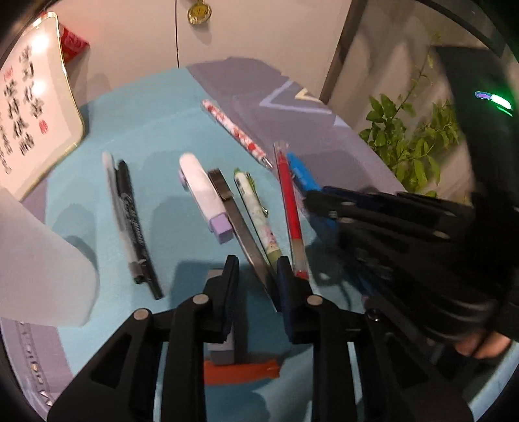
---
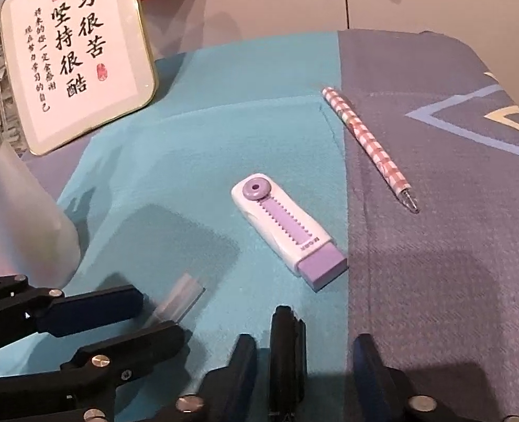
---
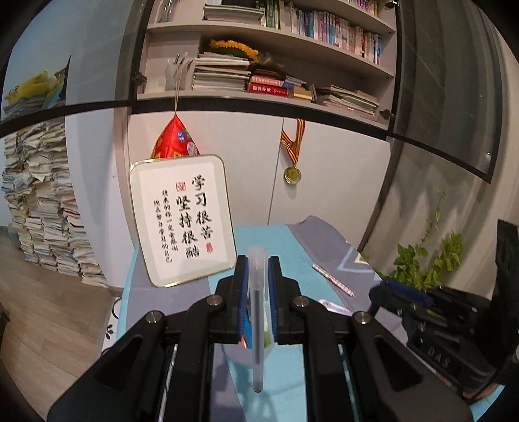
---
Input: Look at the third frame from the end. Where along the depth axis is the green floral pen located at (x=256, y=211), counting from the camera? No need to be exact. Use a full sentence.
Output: Relative to the camera, the green floral pen located at (x=256, y=211) sits at a depth of 15 cm.
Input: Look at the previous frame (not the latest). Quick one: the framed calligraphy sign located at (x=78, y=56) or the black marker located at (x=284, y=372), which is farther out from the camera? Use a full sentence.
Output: Checking the black marker located at (x=284, y=372) against the framed calligraphy sign located at (x=78, y=56), the farther from the camera turns out to be the framed calligraphy sign.
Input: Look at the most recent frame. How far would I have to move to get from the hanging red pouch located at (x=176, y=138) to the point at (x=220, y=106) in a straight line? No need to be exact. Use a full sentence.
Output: The estimated distance from the point at (x=220, y=106) to the hanging red pouch located at (x=176, y=138) is 18 cm.
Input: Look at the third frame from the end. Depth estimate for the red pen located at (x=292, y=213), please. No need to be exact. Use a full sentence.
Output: The scene depth at the red pen located at (x=292, y=213) is 16 cm.
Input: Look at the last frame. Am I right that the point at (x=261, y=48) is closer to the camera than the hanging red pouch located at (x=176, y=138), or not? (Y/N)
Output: N.
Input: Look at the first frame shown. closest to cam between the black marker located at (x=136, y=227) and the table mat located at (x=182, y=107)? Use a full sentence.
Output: Between the black marker located at (x=136, y=227) and the table mat located at (x=182, y=107), the one more in the foreground is the black marker.
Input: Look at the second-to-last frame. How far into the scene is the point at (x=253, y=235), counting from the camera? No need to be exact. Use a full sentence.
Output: The estimated depth of the point at (x=253, y=235) from the camera is 18 cm.
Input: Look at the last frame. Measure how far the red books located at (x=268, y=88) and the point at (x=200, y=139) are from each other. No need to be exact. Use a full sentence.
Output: The red books located at (x=268, y=88) and the point at (x=200, y=139) are 28 cm apart.
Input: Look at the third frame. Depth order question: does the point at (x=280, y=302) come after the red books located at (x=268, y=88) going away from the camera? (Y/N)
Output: N.
